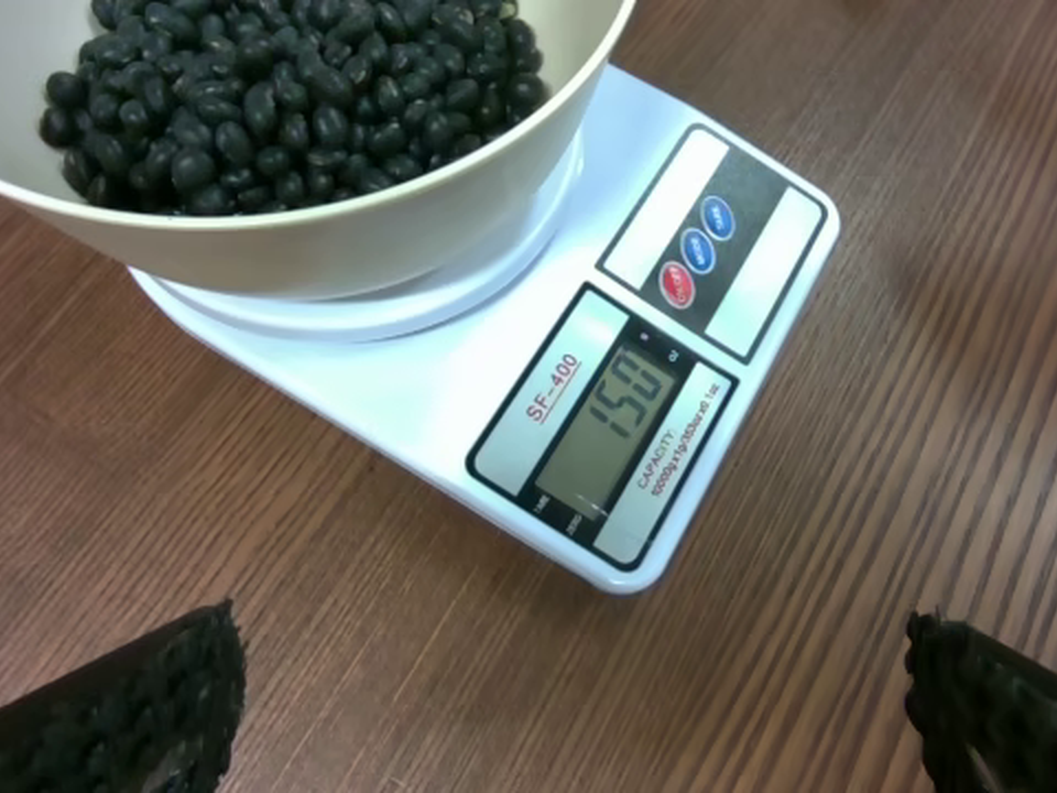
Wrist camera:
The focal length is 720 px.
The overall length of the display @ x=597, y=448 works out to 0.050 metres.
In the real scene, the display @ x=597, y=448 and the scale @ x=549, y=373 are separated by 0.026 metres, point to point.
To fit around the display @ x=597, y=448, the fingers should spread 0.020 metres.
